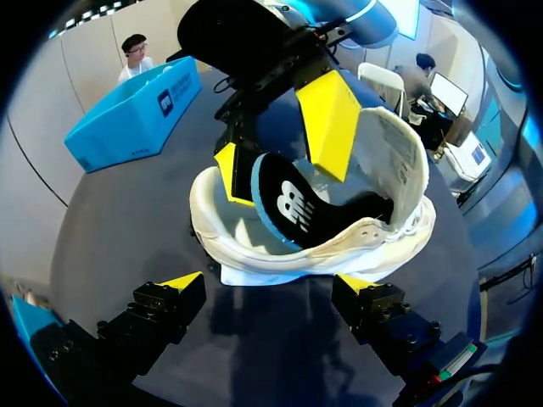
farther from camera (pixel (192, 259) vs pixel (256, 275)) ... pixel (192, 259)
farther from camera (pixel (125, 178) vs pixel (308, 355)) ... pixel (125, 178)
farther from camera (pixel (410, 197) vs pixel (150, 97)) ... pixel (150, 97)
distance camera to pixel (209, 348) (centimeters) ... 14
